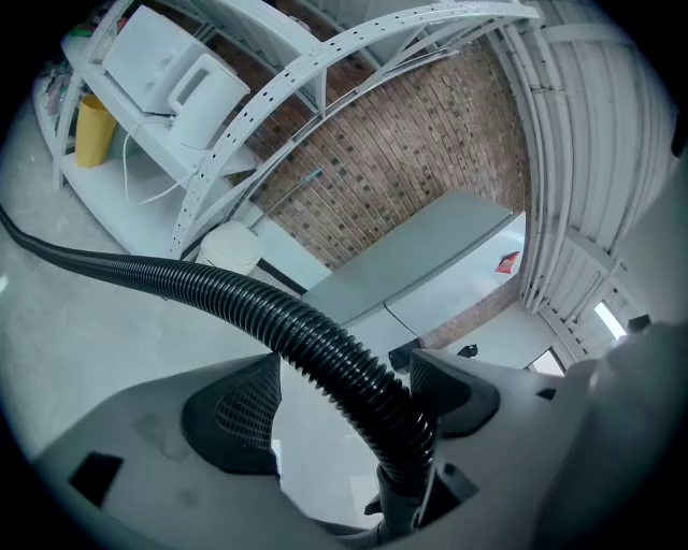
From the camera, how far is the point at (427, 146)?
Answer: 832 millimetres
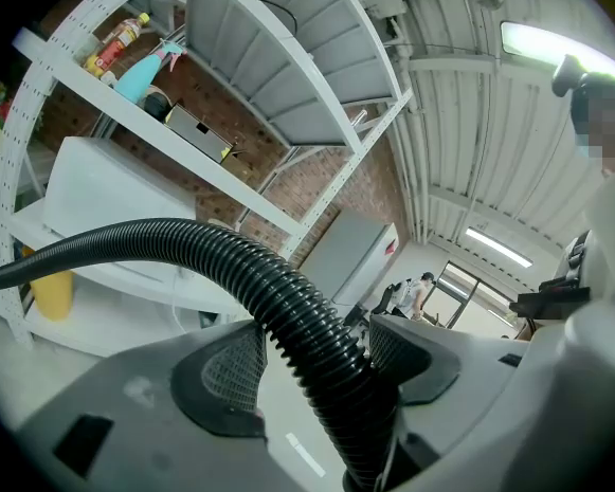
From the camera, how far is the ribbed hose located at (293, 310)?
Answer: 96 millimetres
